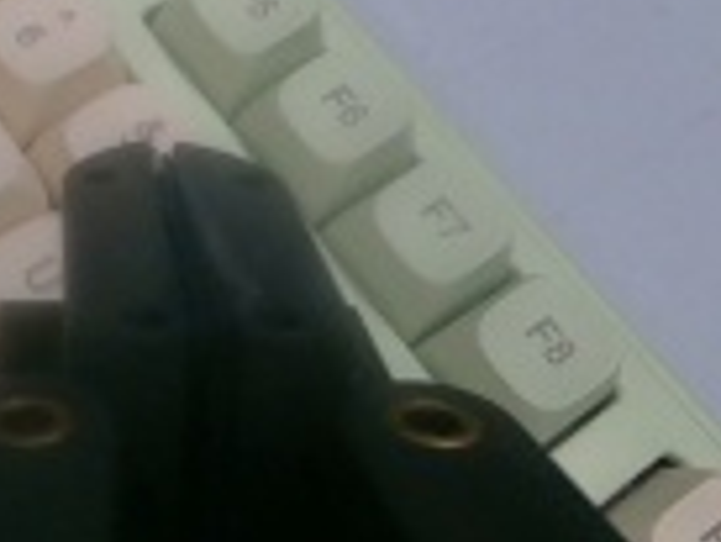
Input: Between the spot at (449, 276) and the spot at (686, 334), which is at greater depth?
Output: The spot at (686, 334), I'd say.
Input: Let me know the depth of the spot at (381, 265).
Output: It's roughly 5.7 in from the lens.
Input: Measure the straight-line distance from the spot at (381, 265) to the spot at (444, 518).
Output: Around 3.1 in, point to point.
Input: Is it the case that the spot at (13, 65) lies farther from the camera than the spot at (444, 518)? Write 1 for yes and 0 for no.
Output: 1
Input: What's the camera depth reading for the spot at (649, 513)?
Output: Looks like 5.5 in.
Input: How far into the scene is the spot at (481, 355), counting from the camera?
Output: Somewhere near 5.6 in.
